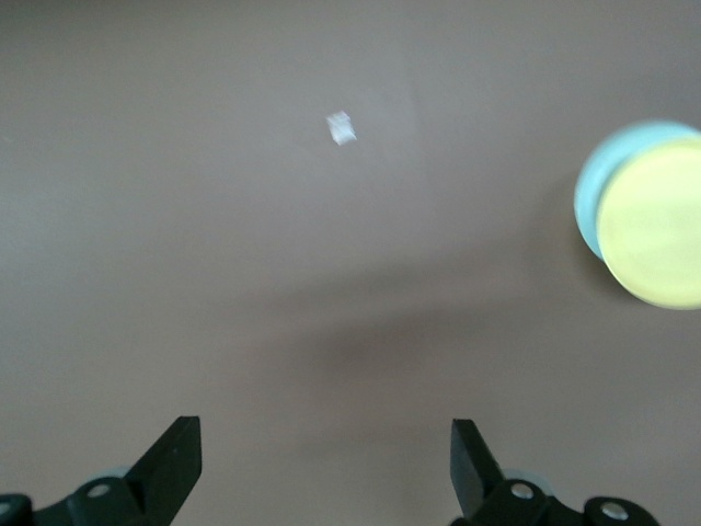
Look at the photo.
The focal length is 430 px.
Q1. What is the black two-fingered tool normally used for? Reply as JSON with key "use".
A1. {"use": "gripping and picking up objects"}

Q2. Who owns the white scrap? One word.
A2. Unknown

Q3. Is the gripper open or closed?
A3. The gripper is open, with its two fingers apart.

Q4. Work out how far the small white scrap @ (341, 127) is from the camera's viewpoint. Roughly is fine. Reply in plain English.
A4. The depth is 0.51 m.

